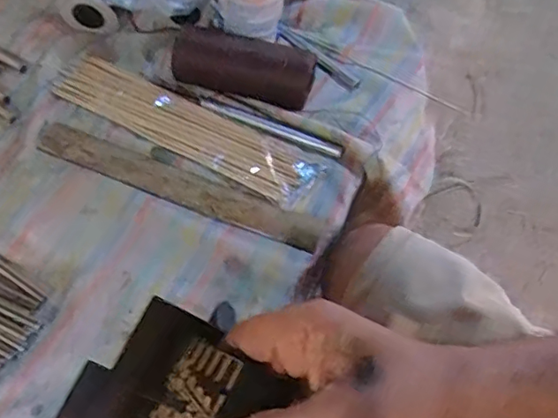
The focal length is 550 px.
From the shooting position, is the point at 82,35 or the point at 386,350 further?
the point at 82,35

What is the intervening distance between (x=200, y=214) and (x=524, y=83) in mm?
906

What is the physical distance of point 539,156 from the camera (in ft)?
3.63

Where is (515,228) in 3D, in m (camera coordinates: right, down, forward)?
(0.452, 0.038, 1.047)

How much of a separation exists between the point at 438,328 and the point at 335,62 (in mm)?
351

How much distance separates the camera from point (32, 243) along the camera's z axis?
49.7 cm

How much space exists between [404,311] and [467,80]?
2.718 ft

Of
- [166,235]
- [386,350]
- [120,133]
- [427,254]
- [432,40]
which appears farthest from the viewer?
[432,40]

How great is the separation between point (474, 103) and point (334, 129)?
2.138ft

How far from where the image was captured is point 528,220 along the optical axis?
1.05m

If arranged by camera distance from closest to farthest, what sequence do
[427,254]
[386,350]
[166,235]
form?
[386,350] → [427,254] → [166,235]

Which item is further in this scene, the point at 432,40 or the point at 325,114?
the point at 432,40

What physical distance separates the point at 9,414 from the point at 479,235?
86.7cm

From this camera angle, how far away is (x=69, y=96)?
59.5 cm

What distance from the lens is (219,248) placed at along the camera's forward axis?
19.89 inches

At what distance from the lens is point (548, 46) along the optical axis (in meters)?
1.21

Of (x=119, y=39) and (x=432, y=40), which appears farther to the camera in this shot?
(x=432, y=40)

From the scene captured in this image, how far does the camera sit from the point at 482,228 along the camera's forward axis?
3.448 feet

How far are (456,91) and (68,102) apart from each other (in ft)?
2.68

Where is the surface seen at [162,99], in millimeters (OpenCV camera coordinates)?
(-124, -118, 585)

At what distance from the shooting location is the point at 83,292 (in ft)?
1.55

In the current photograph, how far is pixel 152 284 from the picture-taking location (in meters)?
0.48

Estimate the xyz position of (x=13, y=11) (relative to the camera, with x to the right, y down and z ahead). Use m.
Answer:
(-0.316, -0.236, 0.651)
